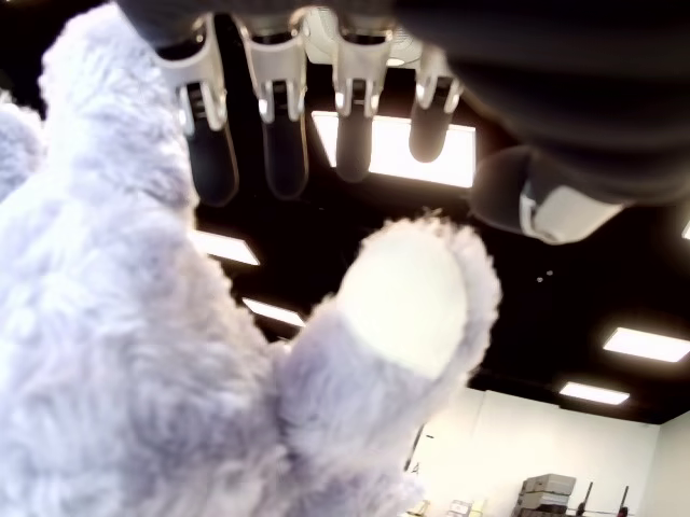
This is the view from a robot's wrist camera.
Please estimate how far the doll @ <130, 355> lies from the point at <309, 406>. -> Roughly 1.7 in.
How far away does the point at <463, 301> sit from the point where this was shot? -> Roughly 3.7 in.
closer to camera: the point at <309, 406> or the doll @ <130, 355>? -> The doll @ <130, 355>.
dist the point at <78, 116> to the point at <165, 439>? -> Roughly 3.9 in.
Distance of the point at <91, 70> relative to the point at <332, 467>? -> Roughly 5.4 in.
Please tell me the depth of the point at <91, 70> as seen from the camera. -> Roughly 4.5 in.
